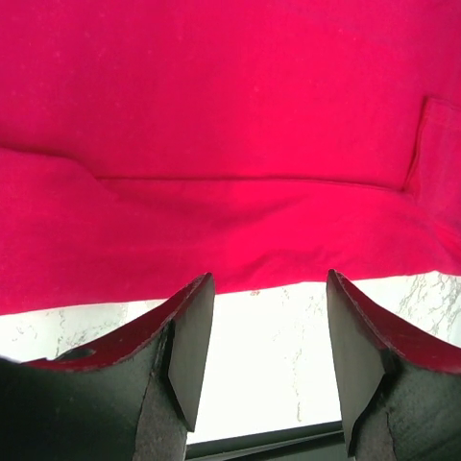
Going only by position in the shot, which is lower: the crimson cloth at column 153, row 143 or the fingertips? the fingertips
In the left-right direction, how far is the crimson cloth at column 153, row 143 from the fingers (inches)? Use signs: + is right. -3.2
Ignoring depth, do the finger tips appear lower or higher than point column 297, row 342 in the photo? higher
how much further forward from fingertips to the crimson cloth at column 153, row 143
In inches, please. 5.4
